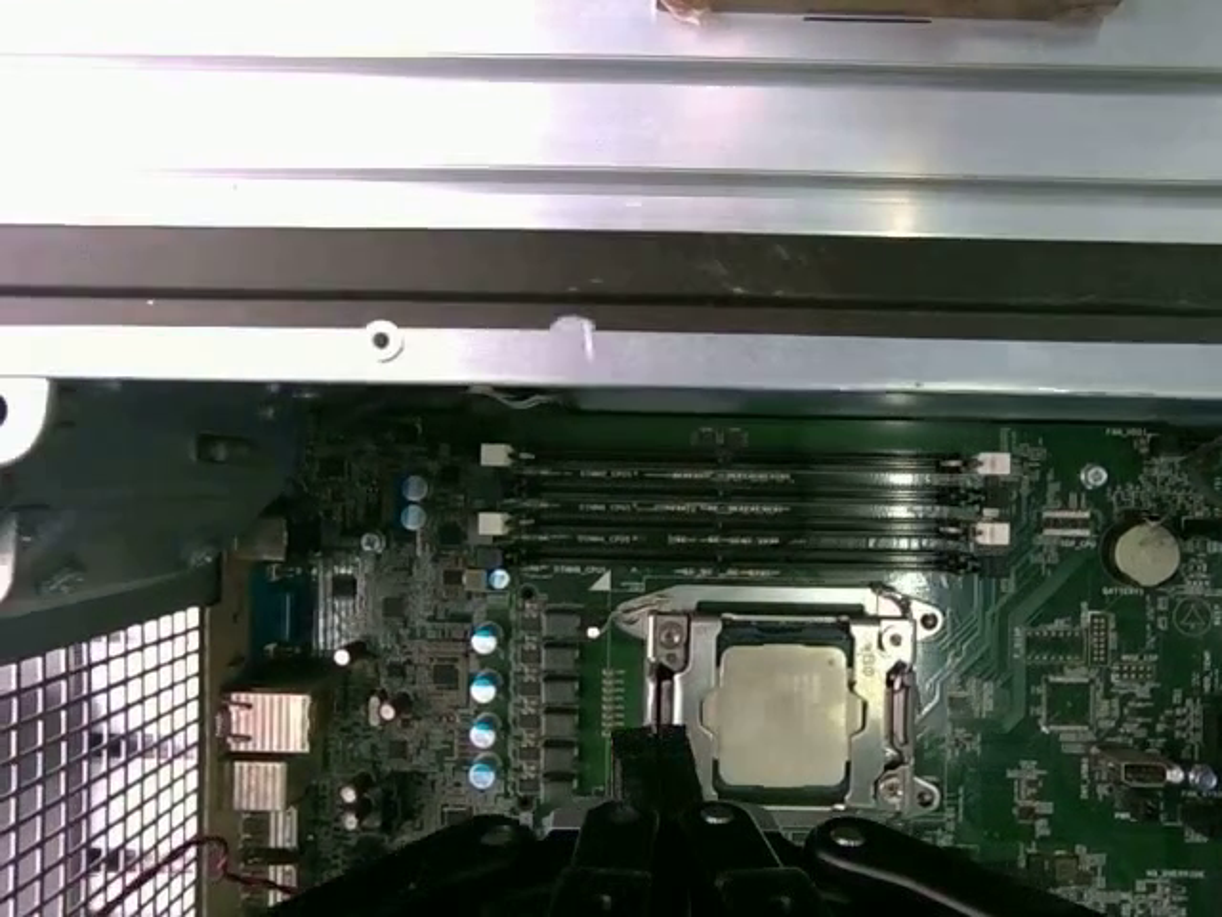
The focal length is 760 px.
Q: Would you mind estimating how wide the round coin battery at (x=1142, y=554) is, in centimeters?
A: roughly 2.2cm
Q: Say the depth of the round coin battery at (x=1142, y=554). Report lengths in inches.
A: roughly 9.1in
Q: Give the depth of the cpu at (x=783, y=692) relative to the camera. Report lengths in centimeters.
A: roughly 22.9cm
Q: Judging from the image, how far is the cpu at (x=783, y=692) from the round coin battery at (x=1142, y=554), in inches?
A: roughly 4.7in
